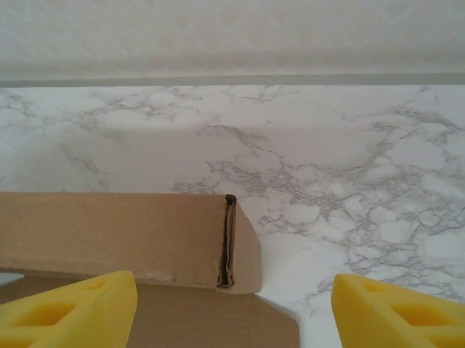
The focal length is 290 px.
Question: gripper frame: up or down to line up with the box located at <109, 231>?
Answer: down

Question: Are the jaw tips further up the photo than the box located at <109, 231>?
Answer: no

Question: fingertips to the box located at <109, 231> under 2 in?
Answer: no

